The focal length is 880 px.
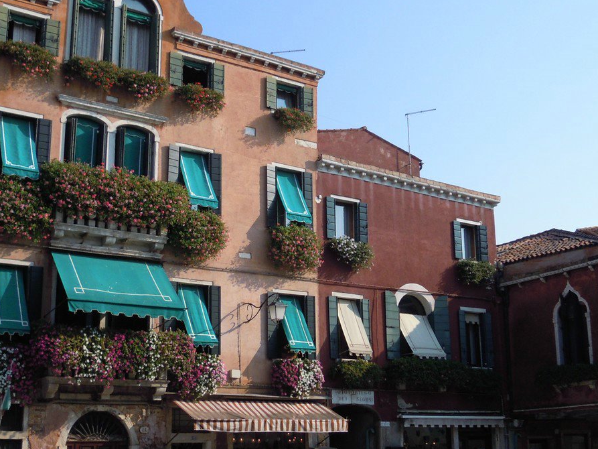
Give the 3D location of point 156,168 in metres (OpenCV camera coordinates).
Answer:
(-3.01, -1.18, 18.69)

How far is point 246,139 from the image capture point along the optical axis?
66.7 ft

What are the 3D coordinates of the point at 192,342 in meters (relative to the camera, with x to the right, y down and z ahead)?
(-2.14, 2.37, 17.79)

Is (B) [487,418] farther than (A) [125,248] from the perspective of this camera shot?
Yes

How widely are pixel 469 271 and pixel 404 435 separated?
15.3 ft

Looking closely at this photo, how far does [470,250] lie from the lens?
24.1 meters

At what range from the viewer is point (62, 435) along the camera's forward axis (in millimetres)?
16452

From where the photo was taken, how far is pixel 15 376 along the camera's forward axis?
51.5 feet

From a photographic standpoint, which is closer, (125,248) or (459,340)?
(125,248)

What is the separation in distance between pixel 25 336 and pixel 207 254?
13.7 ft

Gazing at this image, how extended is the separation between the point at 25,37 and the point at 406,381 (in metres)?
11.4

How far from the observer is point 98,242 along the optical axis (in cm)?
1741

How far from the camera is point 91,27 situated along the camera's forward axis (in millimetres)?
18703

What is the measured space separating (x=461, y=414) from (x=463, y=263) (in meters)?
3.91

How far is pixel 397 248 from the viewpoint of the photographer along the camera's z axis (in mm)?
22242

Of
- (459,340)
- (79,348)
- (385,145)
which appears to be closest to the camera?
(79,348)

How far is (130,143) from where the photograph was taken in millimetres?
18563

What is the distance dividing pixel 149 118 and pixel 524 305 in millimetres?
11075

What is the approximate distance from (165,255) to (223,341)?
2225 mm

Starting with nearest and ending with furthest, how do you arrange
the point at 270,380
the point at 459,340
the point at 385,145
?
the point at 270,380 < the point at 459,340 < the point at 385,145

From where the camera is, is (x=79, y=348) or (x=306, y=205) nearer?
(x=79, y=348)

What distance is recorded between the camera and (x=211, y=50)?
20.2 m

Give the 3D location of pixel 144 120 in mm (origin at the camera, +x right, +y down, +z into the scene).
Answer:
(-3254, -2177, 18652)
